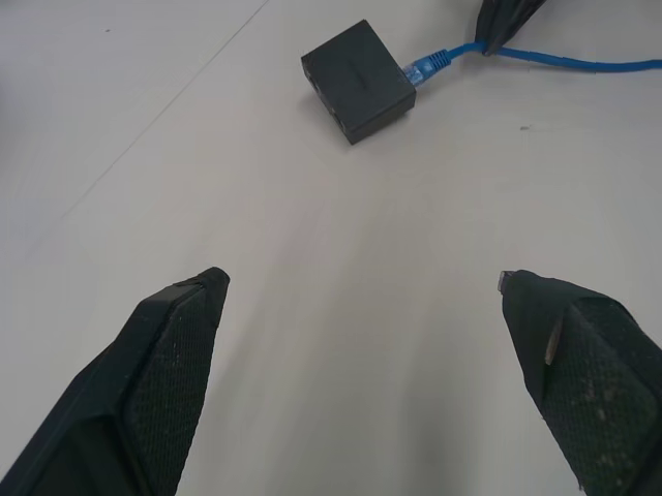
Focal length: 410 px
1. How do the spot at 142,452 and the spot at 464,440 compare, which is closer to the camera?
The spot at 142,452.
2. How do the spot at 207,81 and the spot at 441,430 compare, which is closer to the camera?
The spot at 441,430.
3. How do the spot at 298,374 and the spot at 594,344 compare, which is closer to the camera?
The spot at 594,344.
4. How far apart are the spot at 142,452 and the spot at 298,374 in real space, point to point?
4.4 in.
